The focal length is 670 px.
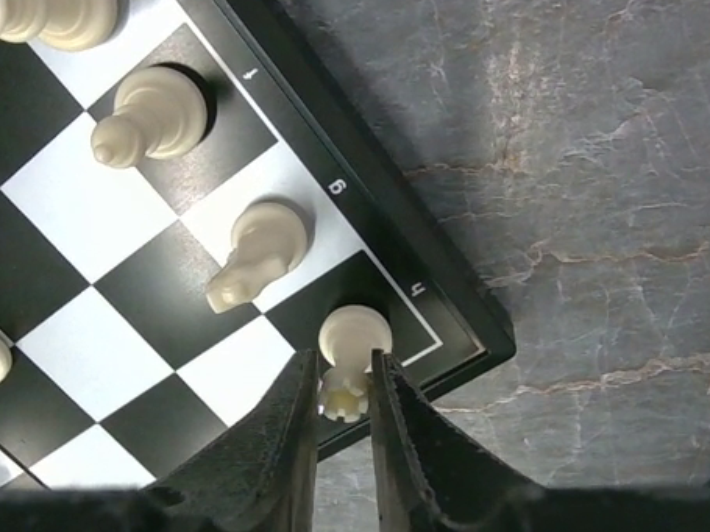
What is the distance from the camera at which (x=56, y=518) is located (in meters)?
0.03

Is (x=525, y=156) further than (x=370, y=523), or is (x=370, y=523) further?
(x=370, y=523)

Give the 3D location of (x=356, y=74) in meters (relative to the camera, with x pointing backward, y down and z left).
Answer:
(-0.161, -0.045, 0.000)

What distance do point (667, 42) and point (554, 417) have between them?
10.4 cm

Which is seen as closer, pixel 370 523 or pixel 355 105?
pixel 355 105

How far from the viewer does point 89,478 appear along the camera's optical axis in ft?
0.65

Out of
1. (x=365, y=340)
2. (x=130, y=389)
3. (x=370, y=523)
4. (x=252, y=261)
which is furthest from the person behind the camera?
(x=370, y=523)

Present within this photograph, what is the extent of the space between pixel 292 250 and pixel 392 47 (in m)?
0.05

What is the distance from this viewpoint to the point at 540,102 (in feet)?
0.53

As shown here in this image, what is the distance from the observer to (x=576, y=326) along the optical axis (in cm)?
18.3

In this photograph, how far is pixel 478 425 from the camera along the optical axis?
0.20 metres

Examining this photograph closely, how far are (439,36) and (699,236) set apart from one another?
8.3 cm

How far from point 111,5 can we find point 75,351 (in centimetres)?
9.1

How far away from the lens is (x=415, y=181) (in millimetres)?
170

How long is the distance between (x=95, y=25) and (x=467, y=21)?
8.0 cm

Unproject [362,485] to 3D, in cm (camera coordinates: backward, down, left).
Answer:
(-21.2, 7.0, -0.3)

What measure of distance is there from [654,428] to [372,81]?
0.13m

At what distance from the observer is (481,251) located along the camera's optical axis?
6.95 inches

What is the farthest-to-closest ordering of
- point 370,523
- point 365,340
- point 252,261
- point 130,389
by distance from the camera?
point 370,523
point 130,389
point 365,340
point 252,261

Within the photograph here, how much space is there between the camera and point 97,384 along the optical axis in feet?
0.60

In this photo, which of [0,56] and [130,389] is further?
[130,389]

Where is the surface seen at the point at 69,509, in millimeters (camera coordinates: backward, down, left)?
(-33, 12, 14)

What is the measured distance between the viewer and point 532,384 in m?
0.19
